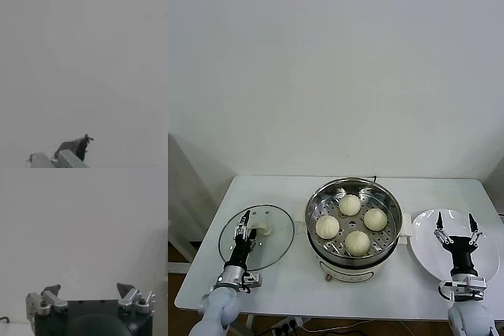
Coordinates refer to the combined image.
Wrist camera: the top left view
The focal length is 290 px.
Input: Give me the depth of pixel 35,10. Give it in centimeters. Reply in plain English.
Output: In camera coordinates, pixel 35,10 has a depth of 50 cm.
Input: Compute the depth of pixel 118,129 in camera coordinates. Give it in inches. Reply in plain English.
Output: In camera coordinates, pixel 118,129 has a depth of 20 in.
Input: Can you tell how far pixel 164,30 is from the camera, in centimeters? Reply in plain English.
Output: Pixel 164,30 has a depth from the camera of 49 cm.
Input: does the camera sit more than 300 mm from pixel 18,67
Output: Yep
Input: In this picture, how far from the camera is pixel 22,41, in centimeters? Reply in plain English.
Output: From the viewpoint of this photo, pixel 22,41 is 50 cm away.
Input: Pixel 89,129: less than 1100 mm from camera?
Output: Yep
